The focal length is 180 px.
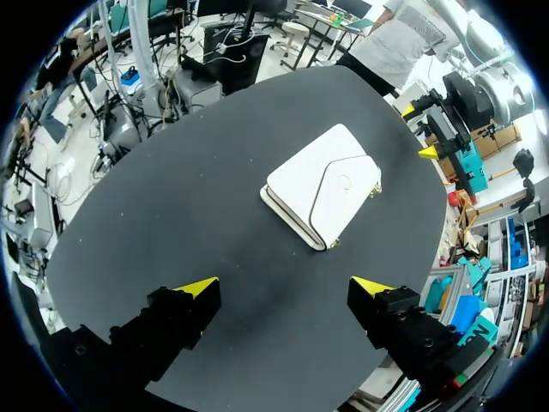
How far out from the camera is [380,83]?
75.0 cm

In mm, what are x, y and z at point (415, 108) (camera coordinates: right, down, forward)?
(261, -205, 240)

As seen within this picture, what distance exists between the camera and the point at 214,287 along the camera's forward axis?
100mm

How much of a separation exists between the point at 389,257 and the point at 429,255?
0.211 metres

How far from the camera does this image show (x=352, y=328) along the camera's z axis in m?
0.281

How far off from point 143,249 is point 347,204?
324 mm

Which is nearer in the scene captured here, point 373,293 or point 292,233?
point 373,293

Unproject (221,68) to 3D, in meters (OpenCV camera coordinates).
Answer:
(-0.397, -0.942, 0.852)

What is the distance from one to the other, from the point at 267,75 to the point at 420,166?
5.262ft

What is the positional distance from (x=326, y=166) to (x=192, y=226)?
0.735ft

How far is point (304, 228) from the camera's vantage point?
0.828 feet

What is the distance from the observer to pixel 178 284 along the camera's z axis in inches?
8.59

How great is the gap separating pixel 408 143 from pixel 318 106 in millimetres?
373

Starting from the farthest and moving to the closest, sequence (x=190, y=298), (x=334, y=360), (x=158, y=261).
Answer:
(x=334, y=360) → (x=158, y=261) → (x=190, y=298)

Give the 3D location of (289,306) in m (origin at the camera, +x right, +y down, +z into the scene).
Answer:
(0.011, 0.148, 0.259)

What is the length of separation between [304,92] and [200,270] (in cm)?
45.3

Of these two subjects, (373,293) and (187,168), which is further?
(187,168)

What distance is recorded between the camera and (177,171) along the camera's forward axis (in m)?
0.254

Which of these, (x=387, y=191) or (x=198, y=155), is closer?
(x=198, y=155)

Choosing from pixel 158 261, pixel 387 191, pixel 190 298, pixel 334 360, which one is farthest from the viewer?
pixel 387 191

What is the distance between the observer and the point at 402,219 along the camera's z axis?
0.384 meters

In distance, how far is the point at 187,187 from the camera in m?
0.254

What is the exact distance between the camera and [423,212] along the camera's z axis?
1.401 ft
